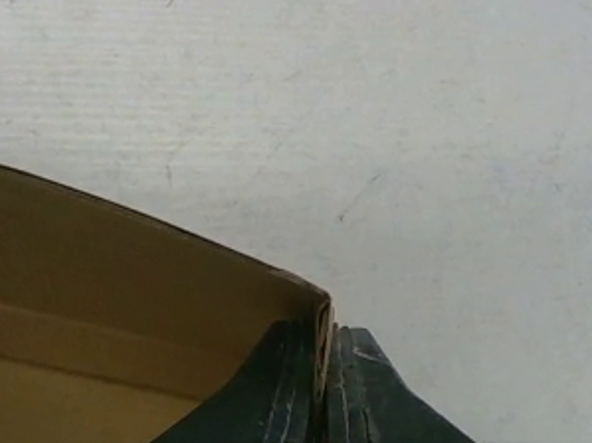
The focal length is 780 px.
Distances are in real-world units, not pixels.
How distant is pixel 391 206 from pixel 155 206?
0.076 metres

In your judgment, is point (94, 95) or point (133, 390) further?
point (94, 95)

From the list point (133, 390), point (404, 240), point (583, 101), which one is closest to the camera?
point (133, 390)

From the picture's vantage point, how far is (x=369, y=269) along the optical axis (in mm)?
249

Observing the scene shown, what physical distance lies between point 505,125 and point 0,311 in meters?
0.174

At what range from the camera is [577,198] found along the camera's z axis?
0.263 metres

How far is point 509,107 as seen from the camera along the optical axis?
274mm

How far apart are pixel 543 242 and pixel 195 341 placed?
0.410 feet

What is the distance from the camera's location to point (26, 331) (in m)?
0.211

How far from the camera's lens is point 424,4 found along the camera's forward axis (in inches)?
11.25

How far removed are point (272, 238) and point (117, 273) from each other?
0.084 m

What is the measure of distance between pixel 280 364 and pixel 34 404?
0.414 feet

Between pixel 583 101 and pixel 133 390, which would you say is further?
pixel 583 101

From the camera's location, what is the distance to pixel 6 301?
0.664ft

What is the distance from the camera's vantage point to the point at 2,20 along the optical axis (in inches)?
10.54

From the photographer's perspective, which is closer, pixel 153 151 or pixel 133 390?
pixel 133 390

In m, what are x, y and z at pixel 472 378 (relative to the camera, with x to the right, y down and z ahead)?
(0.054, 0.048, 0.239)

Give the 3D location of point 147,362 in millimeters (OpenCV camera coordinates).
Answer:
(-40, 38, 213)

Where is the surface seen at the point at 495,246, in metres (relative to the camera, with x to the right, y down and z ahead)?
(0.066, 0.008, 0.255)

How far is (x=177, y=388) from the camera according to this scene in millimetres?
217

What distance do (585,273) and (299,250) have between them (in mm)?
95

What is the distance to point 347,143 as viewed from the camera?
26.3cm

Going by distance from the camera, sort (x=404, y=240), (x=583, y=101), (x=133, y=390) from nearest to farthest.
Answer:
(x=133, y=390)
(x=404, y=240)
(x=583, y=101)
